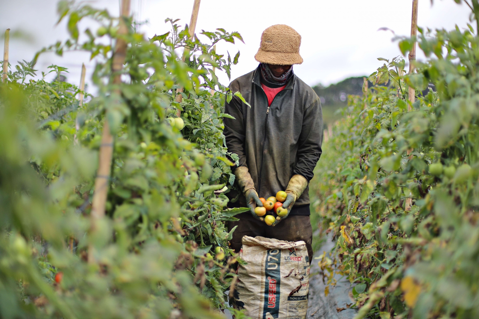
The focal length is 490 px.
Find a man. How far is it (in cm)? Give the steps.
Location: (275, 139)
Opposite edges: (273, 236), (277, 24)
Size in pixels = sqrt((277 - 273)**2 + (236 - 24)**2) = 212 px
Real size ~ 110.3 cm
Distance from the camera = focal length * real size / size in pixels = 490 * 110.3 / 212 = 254.9 cm
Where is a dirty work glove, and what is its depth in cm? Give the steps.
Location: (248, 190)
Opposite edges: (239, 166), (260, 220)
Size in pixels = sqrt((260 - 239)**2 + (220 - 166)**2) = 58 px
Real size ~ 28.7 cm
Distance from the camera = focal length * real size / size in pixels = 490 * 28.7 / 58 = 242.5 cm
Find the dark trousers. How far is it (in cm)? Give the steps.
Location: (276, 232)
Opposite edges: (228, 228), (312, 232)
Size in pixels = sqrt((312 - 228)**2 + (232 - 228)**2) = 84 px
Real size ~ 43.6 cm
Distance from the camera = focal length * real size / size in pixels = 490 * 43.6 / 84 = 254.3 cm
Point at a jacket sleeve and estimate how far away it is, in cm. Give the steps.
Location: (310, 140)
Opposite edges: (306, 179), (316, 96)
Size in pixels = sqrt((316 - 306)**2 + (179 - 96)**2) = 84 px
Real size ~ 43.6 cm
Distance from the camera = focal length * real size / size in pixels = 490 * 43.6 / 84 = 254.3 cm
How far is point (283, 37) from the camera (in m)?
2.489
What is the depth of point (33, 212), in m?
1.247
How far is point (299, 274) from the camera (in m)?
2.342
